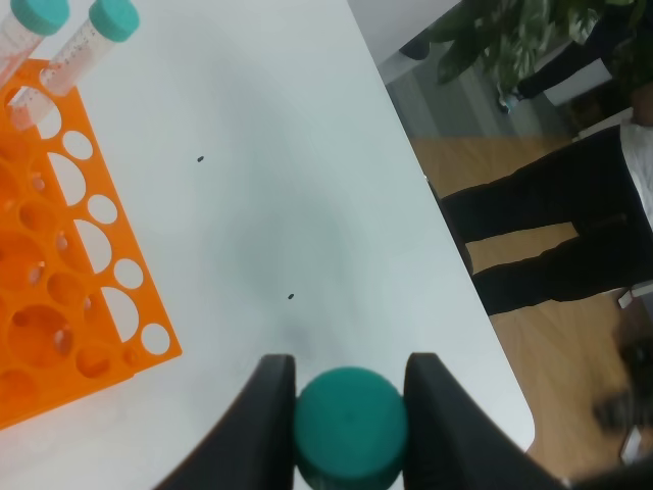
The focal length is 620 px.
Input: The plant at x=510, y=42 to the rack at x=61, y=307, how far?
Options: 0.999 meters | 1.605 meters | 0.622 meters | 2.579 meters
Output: 1.605 meters
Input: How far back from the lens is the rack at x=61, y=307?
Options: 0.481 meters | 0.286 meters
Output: 0.286 meters
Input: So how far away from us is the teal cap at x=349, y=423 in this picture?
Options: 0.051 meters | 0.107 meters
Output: 0.107 meters
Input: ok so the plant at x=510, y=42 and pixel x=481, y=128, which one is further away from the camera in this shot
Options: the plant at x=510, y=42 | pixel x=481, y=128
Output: pixel x=481, y=128
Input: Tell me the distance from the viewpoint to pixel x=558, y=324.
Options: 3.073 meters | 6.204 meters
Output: 3.073 meters
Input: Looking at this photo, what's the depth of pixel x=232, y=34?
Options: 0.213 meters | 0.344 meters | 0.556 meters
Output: 0.556 meters
